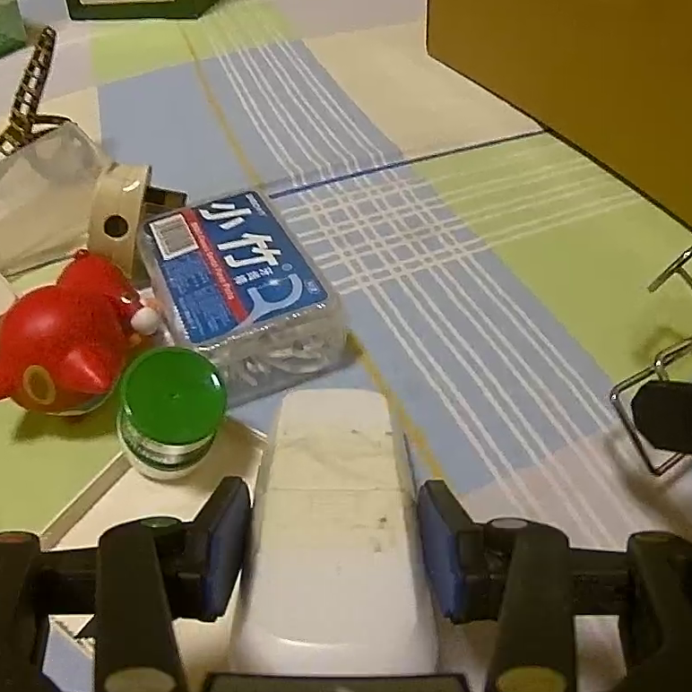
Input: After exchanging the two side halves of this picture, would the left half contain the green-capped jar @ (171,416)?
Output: no
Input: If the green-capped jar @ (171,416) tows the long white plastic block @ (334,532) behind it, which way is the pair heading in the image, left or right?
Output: left
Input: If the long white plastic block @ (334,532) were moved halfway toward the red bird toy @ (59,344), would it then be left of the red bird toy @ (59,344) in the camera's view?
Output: no
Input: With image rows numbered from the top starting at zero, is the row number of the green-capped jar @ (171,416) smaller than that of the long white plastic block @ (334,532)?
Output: yes
